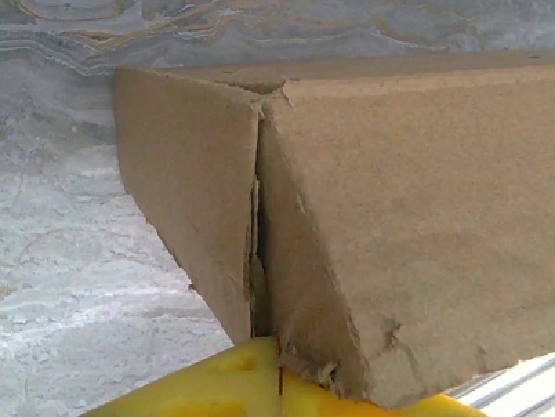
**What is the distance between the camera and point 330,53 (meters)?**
Around 0.263 meters.

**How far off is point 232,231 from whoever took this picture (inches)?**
Around 3.9 inches.

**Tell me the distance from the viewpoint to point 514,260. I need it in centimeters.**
Around 8.3 centimeters.

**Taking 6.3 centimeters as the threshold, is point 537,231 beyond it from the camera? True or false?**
True.

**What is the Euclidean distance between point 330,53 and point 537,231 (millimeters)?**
Around 194 millimeters.

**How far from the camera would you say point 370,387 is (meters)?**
Around 0.071 meters.

